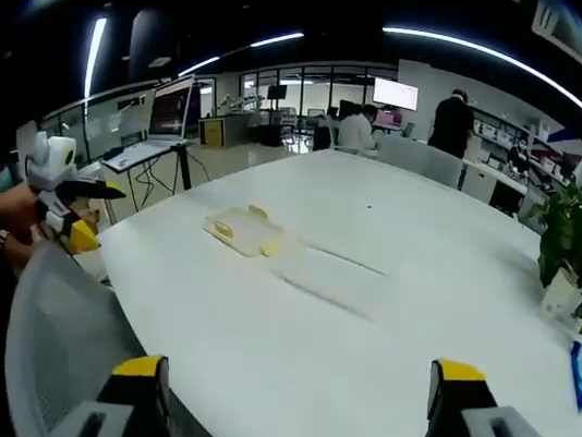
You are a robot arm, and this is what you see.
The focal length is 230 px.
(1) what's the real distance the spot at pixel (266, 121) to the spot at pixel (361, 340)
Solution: I get 220.3 in.
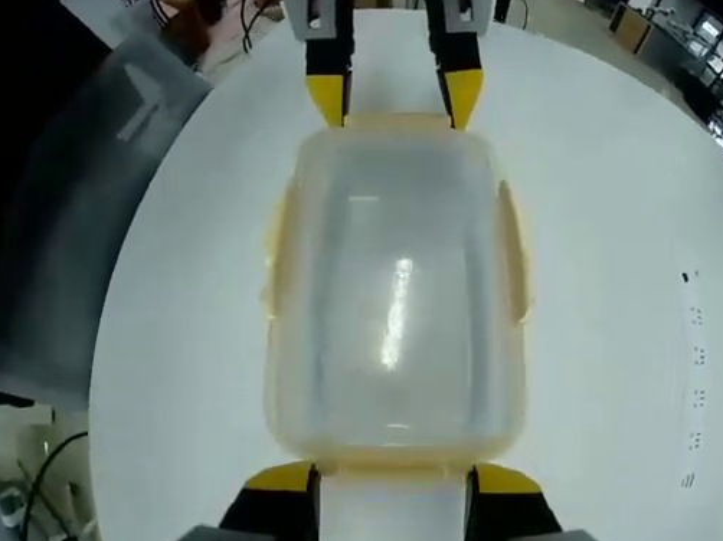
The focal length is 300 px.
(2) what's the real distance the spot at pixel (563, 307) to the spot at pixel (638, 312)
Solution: I get 3.3 in.
